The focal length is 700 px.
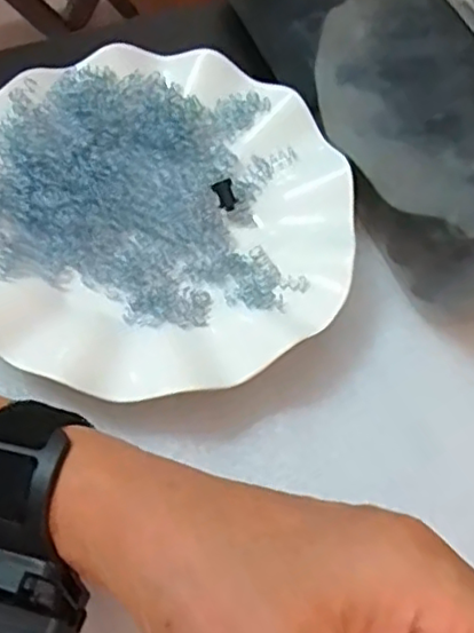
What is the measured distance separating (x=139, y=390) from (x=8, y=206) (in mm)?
109

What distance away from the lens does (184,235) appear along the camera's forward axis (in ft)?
1.05

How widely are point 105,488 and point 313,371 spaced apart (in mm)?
115

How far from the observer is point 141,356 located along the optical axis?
0.937 feet

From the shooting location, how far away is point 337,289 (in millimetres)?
297

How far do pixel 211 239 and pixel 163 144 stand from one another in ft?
0.18

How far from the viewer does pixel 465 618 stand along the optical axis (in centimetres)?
17.4

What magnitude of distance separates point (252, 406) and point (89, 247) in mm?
103

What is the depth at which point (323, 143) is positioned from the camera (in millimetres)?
336

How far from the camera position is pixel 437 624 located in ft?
0.57

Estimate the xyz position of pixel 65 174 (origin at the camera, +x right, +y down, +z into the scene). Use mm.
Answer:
(-79, -66, 314)

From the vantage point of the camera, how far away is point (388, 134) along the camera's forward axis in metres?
0.34

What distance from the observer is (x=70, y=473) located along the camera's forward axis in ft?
0.68

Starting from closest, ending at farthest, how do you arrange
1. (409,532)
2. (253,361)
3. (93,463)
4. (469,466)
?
(409,532) → (93,463) → (253,361) → (469,466)

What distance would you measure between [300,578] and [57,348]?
0.470 feet

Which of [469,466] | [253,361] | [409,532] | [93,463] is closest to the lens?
[409,532]

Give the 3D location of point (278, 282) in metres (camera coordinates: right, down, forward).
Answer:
(0.018, -0.015, 0.304)

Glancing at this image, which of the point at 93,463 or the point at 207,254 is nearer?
the point at 93,463

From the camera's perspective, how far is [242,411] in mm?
287

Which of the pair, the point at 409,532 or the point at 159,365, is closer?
the point at 409,532

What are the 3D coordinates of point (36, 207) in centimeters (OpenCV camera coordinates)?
(-9.1, -5.0, 30.7)

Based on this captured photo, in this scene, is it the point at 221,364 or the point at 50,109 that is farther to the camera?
the point at 50,109

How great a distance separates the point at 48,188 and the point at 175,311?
8.3 cm
